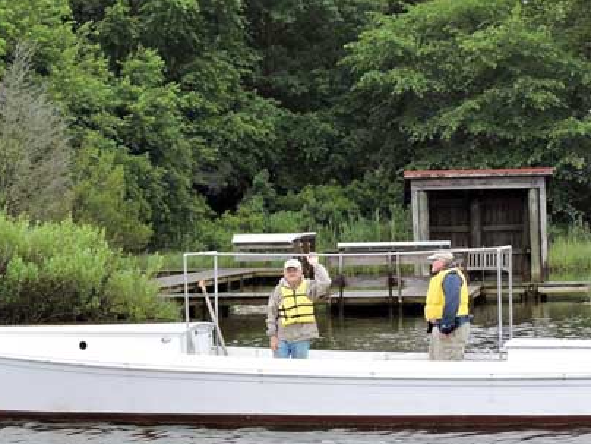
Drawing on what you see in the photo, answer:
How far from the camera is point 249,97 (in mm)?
42104

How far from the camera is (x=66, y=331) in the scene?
1316 centimetres

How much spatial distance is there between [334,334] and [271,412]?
8.45 meters

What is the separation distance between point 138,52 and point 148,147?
16.8 ft

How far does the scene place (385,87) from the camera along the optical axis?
38.9 m

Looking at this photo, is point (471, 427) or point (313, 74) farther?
point (313, 74)

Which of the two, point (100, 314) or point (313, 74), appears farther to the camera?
point (313, 74)

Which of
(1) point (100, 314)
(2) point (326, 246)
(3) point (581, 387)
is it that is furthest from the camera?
(2) point (326, 246)

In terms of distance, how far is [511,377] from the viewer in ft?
37.9

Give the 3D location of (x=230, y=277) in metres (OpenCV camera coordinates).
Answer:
(-1.45, 1.24, 25.81)

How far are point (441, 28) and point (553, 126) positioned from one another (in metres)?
5.84

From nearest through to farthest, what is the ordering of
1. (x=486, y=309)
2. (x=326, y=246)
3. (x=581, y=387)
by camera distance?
(x=581, y=387) → (x=486, y=309) → (x=326, y=246)

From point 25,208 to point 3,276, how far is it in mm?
5932

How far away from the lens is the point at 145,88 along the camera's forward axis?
120ft

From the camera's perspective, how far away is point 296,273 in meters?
12.4

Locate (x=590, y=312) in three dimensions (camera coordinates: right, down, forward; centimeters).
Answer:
(569, 175, 2216)

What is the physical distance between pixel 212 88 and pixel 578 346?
29.3 meters

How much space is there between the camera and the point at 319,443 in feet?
37.5

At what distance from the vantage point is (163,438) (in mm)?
11869

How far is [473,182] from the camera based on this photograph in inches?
1073

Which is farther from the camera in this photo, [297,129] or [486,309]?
[297,129]

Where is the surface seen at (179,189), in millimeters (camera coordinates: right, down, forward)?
(-3534, -978, 35400)

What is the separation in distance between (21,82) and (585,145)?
1723 centimetres
